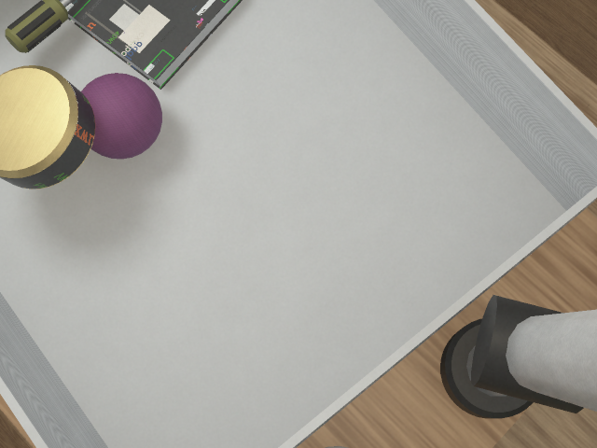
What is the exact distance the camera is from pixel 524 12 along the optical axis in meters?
1.499

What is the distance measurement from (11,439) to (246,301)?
0.922m

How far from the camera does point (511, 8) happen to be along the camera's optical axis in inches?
59.14

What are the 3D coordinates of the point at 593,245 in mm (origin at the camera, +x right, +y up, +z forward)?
(233, -17, 600)

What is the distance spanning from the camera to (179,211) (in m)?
0.620

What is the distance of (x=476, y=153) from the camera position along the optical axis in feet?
2.036

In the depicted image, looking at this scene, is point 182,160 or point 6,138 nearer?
point 6,138

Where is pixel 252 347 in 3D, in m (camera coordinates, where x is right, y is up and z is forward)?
(-0.035, -0.095, 0.590)

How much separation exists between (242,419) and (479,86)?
1.024ft

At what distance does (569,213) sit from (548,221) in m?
0.121

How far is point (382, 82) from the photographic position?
2.100ft

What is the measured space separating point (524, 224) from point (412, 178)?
96 millimetres

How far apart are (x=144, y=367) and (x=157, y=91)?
0.228 meters

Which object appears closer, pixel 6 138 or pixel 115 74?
pixel 6 138

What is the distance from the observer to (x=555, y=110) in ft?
1.700

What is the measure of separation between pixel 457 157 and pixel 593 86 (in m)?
0.133

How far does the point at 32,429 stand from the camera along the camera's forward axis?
0.467 m

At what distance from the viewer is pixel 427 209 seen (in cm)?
61.1

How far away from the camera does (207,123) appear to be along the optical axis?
638 mm

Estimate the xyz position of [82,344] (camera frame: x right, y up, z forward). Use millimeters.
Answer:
(-166, -93, 597)
